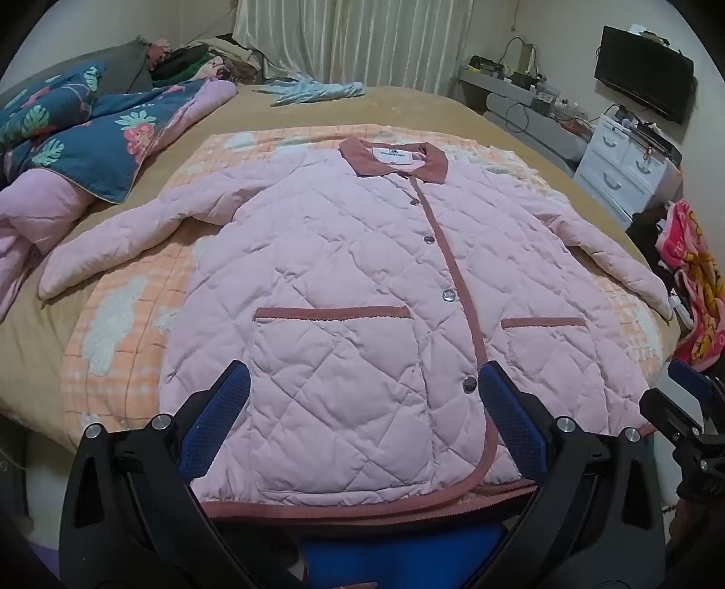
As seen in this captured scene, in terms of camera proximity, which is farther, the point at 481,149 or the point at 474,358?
the point at 481,149

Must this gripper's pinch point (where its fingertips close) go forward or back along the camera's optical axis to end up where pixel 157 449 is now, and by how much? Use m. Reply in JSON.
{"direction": "back", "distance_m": 0.080}

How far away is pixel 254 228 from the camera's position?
328 millimetres

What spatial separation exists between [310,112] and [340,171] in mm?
582

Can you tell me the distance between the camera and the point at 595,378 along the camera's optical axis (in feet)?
0.750

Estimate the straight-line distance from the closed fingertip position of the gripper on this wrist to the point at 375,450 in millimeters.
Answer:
109

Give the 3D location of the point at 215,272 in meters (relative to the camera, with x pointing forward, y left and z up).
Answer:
(0.265, 0.154, 0.017)

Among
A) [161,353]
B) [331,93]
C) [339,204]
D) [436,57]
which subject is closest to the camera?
[161,353]

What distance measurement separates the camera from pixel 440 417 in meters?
0.211

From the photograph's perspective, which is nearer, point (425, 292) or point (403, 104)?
point (425, 292)

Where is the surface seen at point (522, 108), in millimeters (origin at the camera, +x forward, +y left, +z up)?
(1500, -1194, 1348)

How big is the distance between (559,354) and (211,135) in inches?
37.40

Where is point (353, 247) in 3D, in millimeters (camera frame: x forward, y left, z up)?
(321, 11, 49)

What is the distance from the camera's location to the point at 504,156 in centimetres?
72.6

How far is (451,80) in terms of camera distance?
221.8 centimetres

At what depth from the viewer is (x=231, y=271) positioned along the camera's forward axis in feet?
0.878

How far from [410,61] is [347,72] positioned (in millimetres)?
638

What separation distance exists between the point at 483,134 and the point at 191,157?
1011 millimetres

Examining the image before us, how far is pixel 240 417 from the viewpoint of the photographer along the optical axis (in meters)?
0.196

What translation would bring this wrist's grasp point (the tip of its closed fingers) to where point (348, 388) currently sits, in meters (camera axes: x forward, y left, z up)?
(0.078, 0.011, -0.043)

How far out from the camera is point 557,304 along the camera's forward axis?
29.3 centimetres

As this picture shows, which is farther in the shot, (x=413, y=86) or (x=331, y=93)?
(x=413, y=86)

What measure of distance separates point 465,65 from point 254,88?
7.292ft

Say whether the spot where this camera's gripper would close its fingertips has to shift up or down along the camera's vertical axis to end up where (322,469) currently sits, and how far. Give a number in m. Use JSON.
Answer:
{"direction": "down", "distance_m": 0.102}

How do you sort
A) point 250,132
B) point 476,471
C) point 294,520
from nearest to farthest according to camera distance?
point 294,520
point 476,471
point 250,132

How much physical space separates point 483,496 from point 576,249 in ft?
1.513

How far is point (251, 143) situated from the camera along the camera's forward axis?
606 millimetres
